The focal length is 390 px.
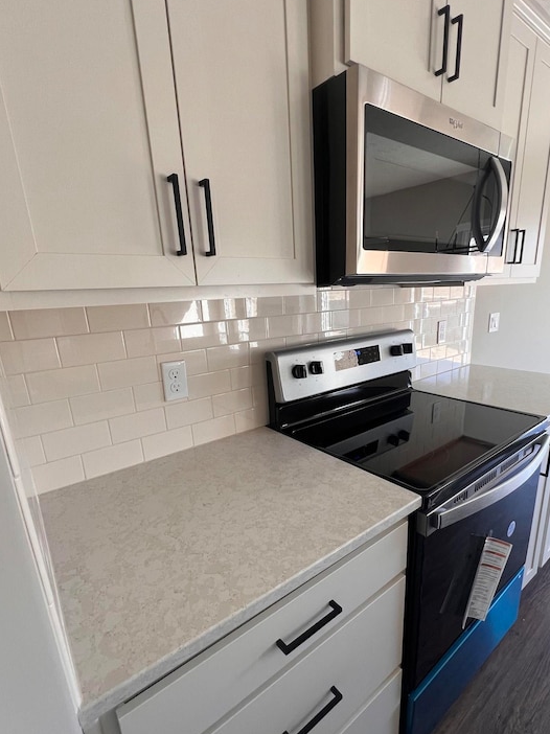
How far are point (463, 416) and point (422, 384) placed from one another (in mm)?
436

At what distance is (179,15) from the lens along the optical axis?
0.77m

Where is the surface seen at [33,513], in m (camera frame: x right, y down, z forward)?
(-0.34, 0.21, 0.56)

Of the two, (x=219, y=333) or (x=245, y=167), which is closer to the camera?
(x=245, y=167)

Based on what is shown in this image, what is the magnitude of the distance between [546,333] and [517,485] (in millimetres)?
2245

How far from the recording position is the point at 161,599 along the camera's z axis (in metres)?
0.63

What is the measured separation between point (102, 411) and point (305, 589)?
0.69m

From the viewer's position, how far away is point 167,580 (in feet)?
2.19

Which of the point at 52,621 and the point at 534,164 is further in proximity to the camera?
the point at 534,164

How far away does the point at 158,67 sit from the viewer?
0.75m

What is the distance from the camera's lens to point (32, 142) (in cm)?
65

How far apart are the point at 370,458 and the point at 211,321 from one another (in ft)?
2.05

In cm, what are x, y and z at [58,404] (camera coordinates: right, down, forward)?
(-53, 10, 99)

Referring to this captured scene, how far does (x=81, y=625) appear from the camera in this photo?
0.59 meters

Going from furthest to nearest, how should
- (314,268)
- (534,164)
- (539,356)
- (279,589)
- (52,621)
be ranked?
(539,356) > (534,164) > (314,268) > (279,589) > (52,621)

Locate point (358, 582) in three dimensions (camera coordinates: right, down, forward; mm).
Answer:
(179, 466, 786)

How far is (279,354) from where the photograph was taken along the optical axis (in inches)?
50.2

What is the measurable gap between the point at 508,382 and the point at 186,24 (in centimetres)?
176

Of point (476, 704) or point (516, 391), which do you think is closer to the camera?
point (476, 704)

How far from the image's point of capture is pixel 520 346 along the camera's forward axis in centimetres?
255

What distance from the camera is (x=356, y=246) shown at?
0.95 metres

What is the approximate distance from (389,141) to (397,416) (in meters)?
0.88

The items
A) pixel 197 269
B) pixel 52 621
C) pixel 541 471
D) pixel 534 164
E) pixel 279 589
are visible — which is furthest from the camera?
pixel 534 164
